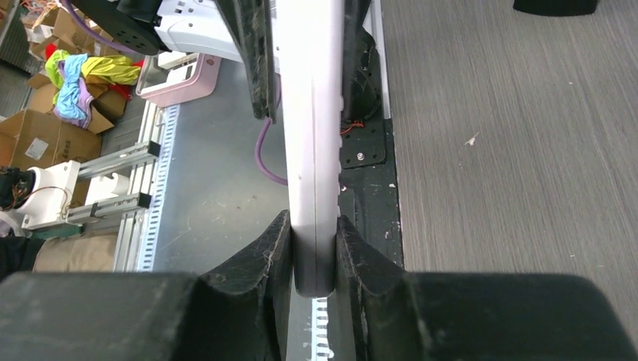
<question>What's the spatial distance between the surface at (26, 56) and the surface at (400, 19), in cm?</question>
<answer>361.5 centimetres</answer>
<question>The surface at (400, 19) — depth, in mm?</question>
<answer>527 millimetres</answer>
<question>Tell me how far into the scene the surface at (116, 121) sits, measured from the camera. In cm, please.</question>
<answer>236.6 centimetres</answer>
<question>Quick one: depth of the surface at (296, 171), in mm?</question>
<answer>109 millimetres</answer>
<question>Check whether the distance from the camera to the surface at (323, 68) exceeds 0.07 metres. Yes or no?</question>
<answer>yes</answer>
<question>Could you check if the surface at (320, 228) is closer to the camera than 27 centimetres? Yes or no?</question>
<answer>yes</answer>
